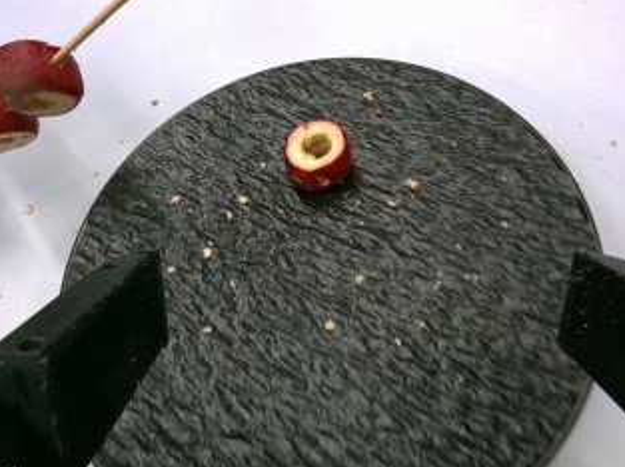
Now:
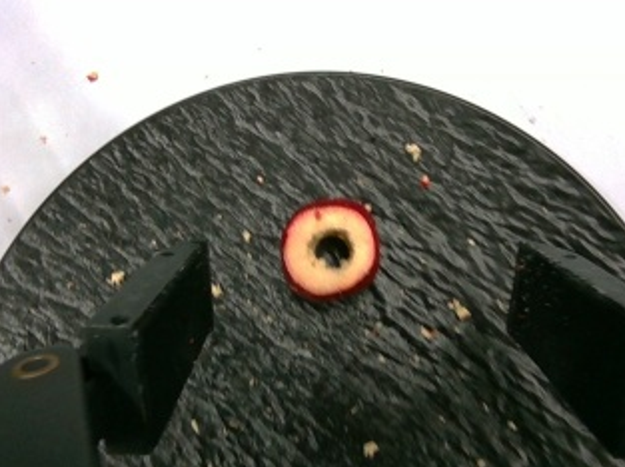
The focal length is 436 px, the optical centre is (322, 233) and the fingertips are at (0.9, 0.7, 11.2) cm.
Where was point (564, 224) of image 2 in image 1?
[473, 117]
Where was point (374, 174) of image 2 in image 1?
[343, 115]
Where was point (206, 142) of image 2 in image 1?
[229, 111]
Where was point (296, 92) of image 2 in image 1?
[289, 75]
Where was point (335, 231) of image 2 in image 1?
[317, 135]
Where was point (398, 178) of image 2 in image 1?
[360, 115]
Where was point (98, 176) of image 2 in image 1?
[160, 139]
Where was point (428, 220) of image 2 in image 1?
[383, 135]
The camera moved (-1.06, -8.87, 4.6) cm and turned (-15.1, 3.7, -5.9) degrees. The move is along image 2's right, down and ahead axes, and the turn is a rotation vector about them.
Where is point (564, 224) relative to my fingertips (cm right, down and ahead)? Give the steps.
Match in image 1: (473, 117)
Lens distortion: small
Corrected for the turn = (473, 117) rotated by (15.1, -3.7, 5.9) degrees = (475, 3)
Shift in y = 3 - 224 = -221 px
Pixels from centre = 3 - 233 = -230 px
Depth = (focal length * move down - pixels from centre * move ahead) / shift = (436 * (-8.87) - (-230) * 4.6) / (-221) = (-3867.32 - (-1058)) / (-221) = -2809.32 / (-221) = 12.7 cm
Right of the camera = (x - centre x) * depth / focal length = (564 - 322) * 12.7 / 436 = 7.0 cm
Down from the camera = (y - centre y) * depth / focal length = (224 - 233) * 12.7 / 436 = -0.3 cm
Offset = (right, down, depth) - fingertips = (7.0, -0.3, 12.7) - (0.9, 0.7, 11.2) = (6.1, -1.0, 1.5) cm
Between the fingers? no
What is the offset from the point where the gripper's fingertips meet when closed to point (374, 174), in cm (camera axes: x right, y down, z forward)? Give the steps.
Match in image 1: (343, 115)
Lens distortion: small
Corrected for the turn = (343, 115) rotated by (15.1, -3.7, 5.9) degrees = (335, -19)
Shift in y = -19 - 174 = -193 px
Pixels from centre = -19 - 233 = -252 px
Depth = (focal length * move down - pixels from centre * move ahead) / shift = (436 * (-8.87) - (-252) * 4.6) / (-193) = (-3867.32 - (-1159.2)) / (-193) = -2708.12 / (-193) = 14.0 cm
Right of the camera = (x - centre x) * depth / focal length = (374 - 322) * 14.0 / 436 = 1.7 cm
Down from the camera = (y - centre y) * depth / focal length = (174 - 233) * 14.0 / 436 = -1.9 cm
Offset = (right, down, depth) - fingertips = (1.7, -1.9, 14.0) - (0.9, 0.7, 11.2) = (0.8, -2.6, 2.8) cm
Between the fingers? no
